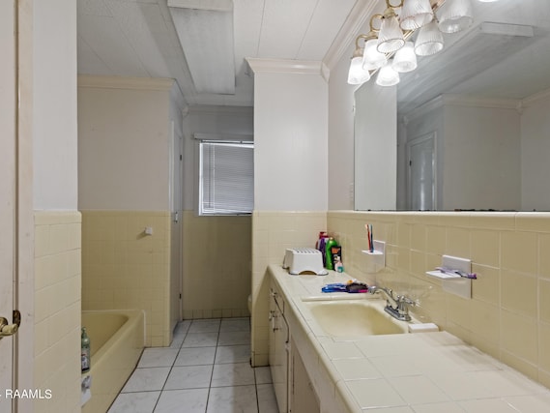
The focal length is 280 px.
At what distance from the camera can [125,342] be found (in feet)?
6.88

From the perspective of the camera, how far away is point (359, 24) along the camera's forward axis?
173 centimetres

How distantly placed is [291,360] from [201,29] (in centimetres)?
193

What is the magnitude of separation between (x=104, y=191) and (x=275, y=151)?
1.60 m

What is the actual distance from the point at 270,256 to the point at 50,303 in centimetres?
149

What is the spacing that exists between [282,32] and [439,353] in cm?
197

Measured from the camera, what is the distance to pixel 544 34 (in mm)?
706

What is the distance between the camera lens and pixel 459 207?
0.95m

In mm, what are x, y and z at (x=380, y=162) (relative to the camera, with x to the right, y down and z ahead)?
(584, -247, 1574)

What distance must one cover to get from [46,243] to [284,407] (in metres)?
1.34

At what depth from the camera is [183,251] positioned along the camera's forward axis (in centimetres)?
326

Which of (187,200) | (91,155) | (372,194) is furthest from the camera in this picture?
(187,200)

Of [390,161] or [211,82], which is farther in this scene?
[211,82]

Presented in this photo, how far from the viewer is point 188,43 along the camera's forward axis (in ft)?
6.24

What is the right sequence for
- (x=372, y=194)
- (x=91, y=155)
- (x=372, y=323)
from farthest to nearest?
(x=91, y=155), (x=372, y=194), (x=372, y=323)

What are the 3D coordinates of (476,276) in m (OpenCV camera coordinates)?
(0.59, 0.20, 0.84)

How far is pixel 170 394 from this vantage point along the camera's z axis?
1943 millimetres

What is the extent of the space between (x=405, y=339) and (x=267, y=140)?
1765 mm

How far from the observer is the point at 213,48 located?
1.99 m

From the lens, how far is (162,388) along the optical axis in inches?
79.0

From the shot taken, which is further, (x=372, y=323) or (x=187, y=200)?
(x=187, y=200)

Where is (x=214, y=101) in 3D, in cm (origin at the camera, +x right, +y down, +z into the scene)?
(-68, -118, 318)

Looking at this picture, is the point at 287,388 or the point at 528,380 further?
the point at 287,388
